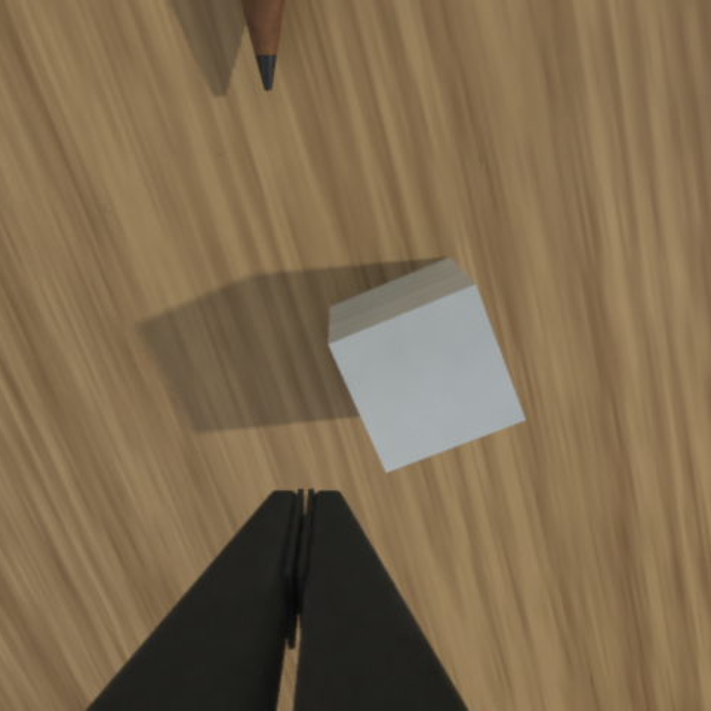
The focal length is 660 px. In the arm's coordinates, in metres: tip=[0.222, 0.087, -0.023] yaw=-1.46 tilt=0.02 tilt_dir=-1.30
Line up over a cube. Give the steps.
Cube: at (422, 365)
Where the gripper would land: (317, 393)
Error right in the image ≈ 0.027 m
Error up in the image ≈ 0.021 m
Image right, in the arm's axes = (cos(yaw), sin(yaw)) = (cos(-1.46), sin(-1.46)) = (0.111, -0.994)
Image up, in the arm's axes = (-sin(yaw), cos(yaw)) = (0.994, 0.111)
Move = error right · image right + error up · image up = 0.027 · (0.111, -0.994) + 0.021 · (0.994, 0.111) = (0.024, -0.025) m
New position = tip + move = (0.222, 0.087) + (0.024, -0.025) = (0.246, 0.062) m
Distance to move = √(0.024² + (-0.025)²) = 0.035 m
Lined up already (within 0.02 m)? 0.035 ≥ 0.02, so no
